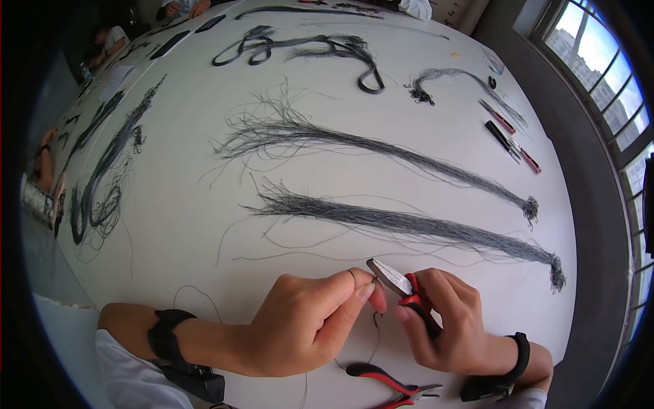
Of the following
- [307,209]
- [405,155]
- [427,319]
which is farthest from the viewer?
[405,155]

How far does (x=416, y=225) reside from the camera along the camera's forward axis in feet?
0.705

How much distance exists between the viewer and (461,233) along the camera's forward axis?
21.6 cm

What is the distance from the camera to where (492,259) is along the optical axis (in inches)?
8.47

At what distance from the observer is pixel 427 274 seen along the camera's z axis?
5.53 inches

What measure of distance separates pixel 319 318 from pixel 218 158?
21.4 cm

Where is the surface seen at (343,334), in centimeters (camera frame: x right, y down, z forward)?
(0.2, 8.1, 11.5)

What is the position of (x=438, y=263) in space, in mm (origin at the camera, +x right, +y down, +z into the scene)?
(106, 62, 205)

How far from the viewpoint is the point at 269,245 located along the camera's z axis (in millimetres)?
194

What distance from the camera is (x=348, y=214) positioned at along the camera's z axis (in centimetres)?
20.7

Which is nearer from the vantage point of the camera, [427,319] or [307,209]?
[427,319]

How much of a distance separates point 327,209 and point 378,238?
59 mm

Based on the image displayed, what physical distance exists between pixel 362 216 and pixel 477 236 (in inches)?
5.95

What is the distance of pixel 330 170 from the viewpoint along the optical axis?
0.744 ft

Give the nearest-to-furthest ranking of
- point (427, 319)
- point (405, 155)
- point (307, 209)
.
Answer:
point (427, 319)
point (307, 209)
point (405, 155)

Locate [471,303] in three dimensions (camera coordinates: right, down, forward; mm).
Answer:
(99, 73, 124)

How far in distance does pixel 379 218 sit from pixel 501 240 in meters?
0.184

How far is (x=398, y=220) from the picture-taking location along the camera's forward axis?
21.4cm

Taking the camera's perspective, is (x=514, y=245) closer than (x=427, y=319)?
No

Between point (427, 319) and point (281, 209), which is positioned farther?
point (281, 209)

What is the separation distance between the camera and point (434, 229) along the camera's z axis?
0.217m

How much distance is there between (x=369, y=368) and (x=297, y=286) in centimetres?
12.5

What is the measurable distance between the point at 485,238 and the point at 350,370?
220 millimetres
